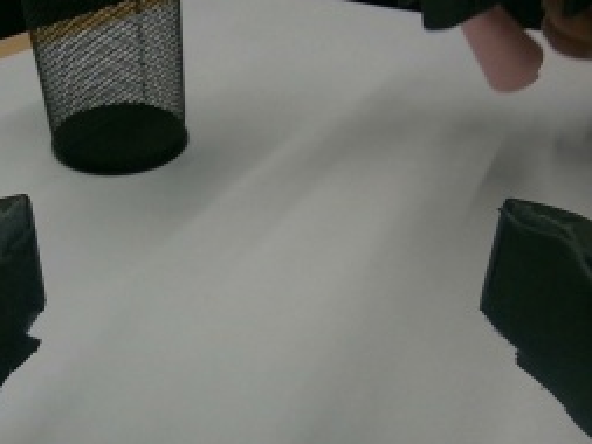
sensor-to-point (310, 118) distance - 0.354 m.
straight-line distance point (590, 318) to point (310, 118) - 0.292 m.
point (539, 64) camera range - 0.285 m.
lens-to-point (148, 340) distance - 0.186 m.
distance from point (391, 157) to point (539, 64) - 0.087 m.
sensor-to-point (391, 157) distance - 0.317 m.
